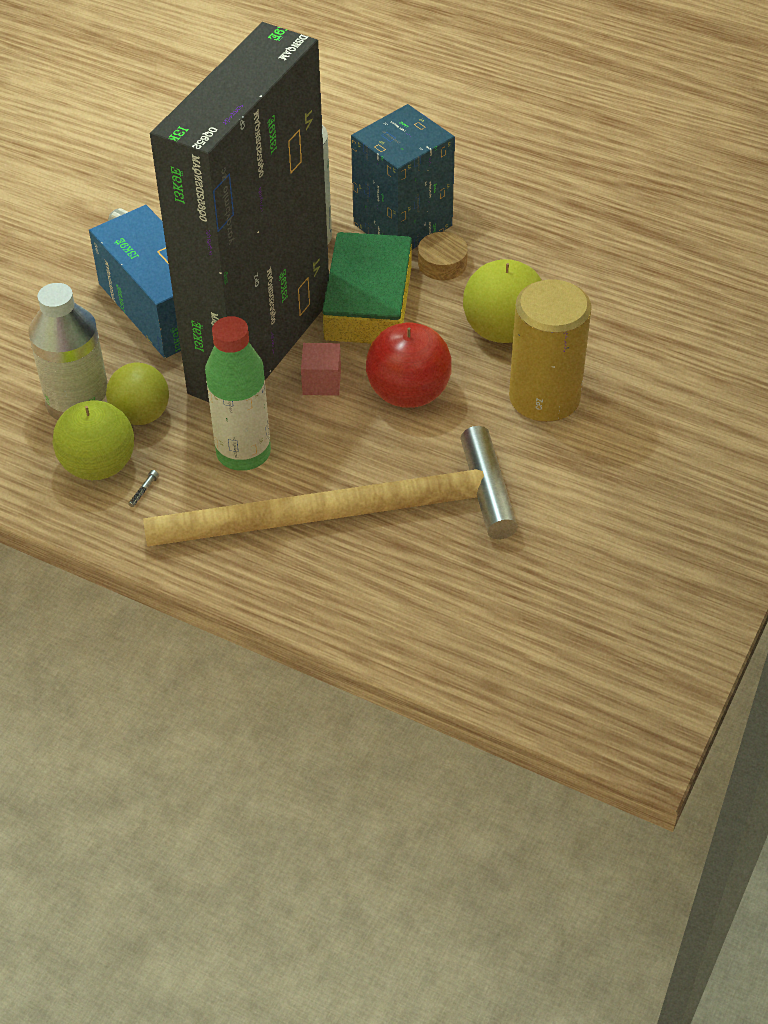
Question: The cylinder at (442, 256) — depth?
Answer: Roughly 1.64 m.

Question: what is distance of the ball at (138, 392) to the camera
Answer: Roughly 1.48 m.

Question: How far is the cylinder at (442, 256) to the ball at (138, 392)?
Answer: Roughly 0.35 m.

Question: Estimate the camera's range to the spot at (442, 190).
Answer: Roughly 1.65 m.

Question: The hammer at (356, 501) from the box at (403, 176), distance?
Answer: Roughly 0.35 m.

Question: If I'm looking through this camera, how far away is the hammer at (356, 501)?
Answer: Roughly 1.44 m.

Question: Compute the depth of the box at (403, 176) in camera coordinates.
Answer: Roughly 1.59 m.

Question: does the camera sit more than 3 m from the spot at (302, 503)
Answer: Nope.

